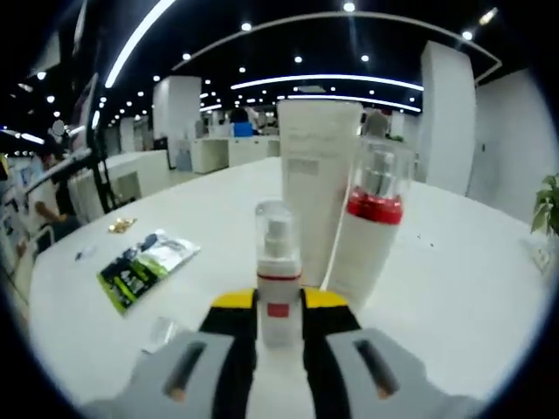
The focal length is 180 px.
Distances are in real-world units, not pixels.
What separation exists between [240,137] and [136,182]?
178.4 centimetres

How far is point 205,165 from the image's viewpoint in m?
3.48

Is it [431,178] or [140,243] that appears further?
[431,178]

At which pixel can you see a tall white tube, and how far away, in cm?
[316,166], 11.8 cm

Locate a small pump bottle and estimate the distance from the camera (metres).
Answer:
(278, 278), 0.096 metres

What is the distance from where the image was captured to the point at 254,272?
225 mm

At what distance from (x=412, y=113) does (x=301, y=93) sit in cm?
376.5

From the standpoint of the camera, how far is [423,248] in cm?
25.5

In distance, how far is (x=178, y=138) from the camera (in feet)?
12.71

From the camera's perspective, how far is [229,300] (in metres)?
0.09

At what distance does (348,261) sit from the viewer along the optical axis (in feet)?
0.38

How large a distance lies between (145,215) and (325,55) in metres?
4.54

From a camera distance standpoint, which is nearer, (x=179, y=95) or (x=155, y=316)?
(x=155, y=316)

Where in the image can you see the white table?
(454, 288)

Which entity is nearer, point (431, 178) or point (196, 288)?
point (196, 288)

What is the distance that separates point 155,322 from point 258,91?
644.4 centimetres

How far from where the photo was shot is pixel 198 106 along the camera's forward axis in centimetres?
406.9

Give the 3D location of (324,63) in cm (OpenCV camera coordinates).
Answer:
(110.6, -359.8, 339.0)

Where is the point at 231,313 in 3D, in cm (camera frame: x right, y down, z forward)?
(-2.5, 5.3, 7.9)

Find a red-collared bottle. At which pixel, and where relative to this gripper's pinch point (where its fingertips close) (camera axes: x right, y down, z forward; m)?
(369, 229), offset (0.042, -0.043, -0.028)

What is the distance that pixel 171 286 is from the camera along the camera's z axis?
18.7 centimetres
